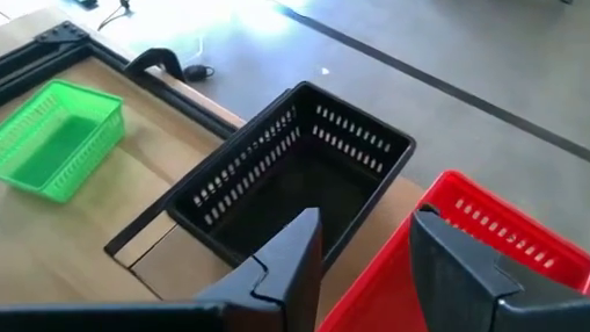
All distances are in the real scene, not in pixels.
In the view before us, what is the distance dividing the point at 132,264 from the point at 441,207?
0.242m

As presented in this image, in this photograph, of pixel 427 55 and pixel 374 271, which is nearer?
pixel 374 271

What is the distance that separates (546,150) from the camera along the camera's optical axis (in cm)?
157.7

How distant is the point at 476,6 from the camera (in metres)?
2.259

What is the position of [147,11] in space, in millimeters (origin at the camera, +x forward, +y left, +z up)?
(2165, 817, 866)

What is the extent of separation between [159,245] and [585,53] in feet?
8.370

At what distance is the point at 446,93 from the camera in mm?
1787

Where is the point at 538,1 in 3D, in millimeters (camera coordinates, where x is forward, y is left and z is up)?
(2316, -1612, 1090)

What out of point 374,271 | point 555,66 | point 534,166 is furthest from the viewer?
point 555,66

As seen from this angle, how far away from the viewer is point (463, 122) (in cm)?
167.4

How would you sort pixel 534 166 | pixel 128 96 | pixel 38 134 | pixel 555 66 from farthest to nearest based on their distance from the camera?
pixel 555 66 → pixel 534 166 → pixel 128 96 → pixel 38 134

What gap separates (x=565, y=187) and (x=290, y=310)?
1.794m

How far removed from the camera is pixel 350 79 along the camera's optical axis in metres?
1.843

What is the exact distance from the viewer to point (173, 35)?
6.667 feet

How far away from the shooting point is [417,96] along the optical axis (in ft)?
5.815

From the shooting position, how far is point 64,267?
0.454m

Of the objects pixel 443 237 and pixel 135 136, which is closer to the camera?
pixel 443 237

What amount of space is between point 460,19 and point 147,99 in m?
2.132

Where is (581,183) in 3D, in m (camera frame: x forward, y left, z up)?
(1.470, -1.207, -0.077)

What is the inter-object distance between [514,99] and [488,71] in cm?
21.8

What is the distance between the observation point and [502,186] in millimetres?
1463

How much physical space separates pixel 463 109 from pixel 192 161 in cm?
153.0

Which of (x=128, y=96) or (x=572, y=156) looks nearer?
(x=128, y=96)
